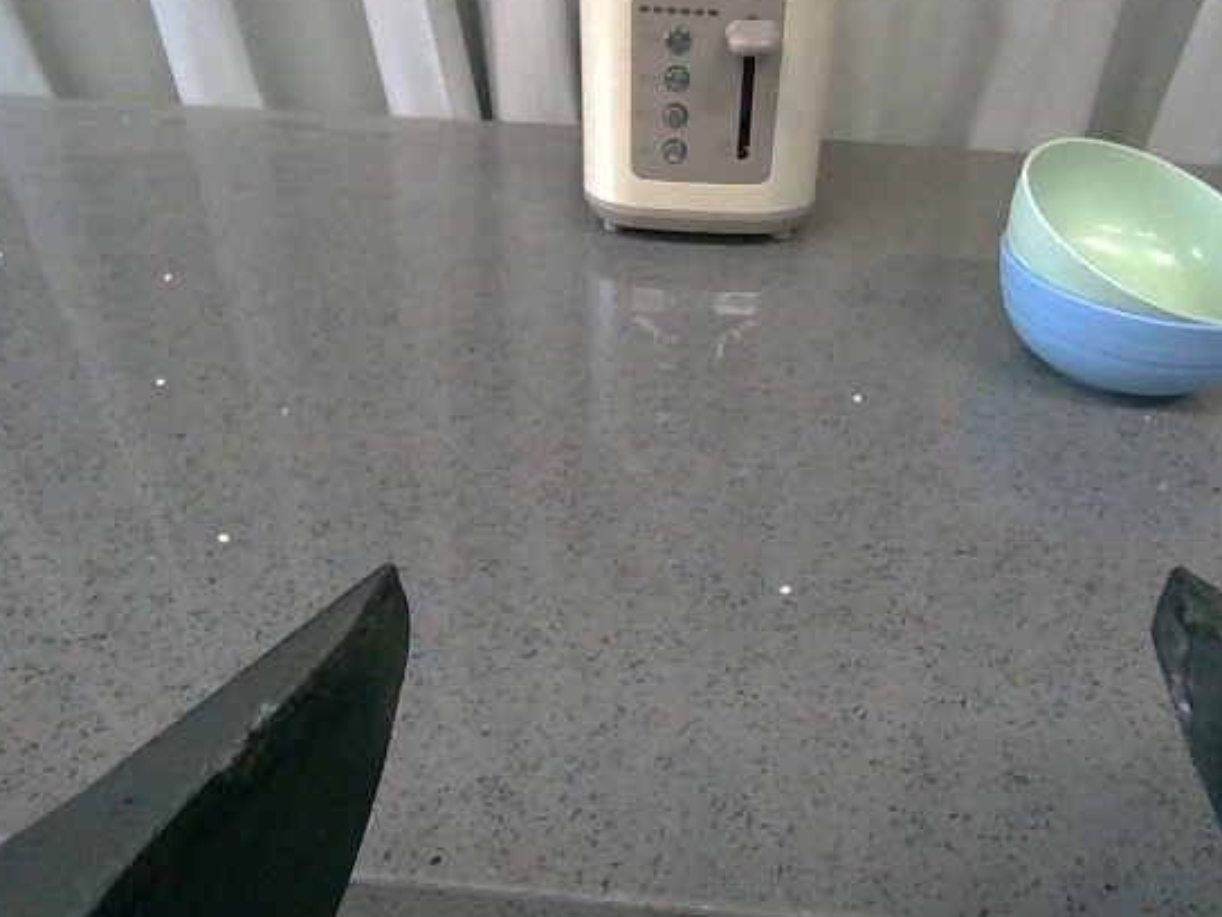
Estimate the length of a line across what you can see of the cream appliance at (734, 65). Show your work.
Actual span ≈ 14.2 cm
Edge pixels: (582, 60), (827, 69)
Span in pixels = sqrt((827 - 582)^2 + (69 - 60)^2) = 245 px
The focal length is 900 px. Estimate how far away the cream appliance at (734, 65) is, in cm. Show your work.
Distance = focal length * actual span / span in pixels = 900 * 14.2 / 245 = 52.2 cm
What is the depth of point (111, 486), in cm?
34.6
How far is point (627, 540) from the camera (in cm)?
33.0
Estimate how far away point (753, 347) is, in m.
0.459
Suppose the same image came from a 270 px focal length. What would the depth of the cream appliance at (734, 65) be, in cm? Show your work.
Distance = focal length * actual span / span in pixels = 270 * 14.2 / 245 = 15.6 cm
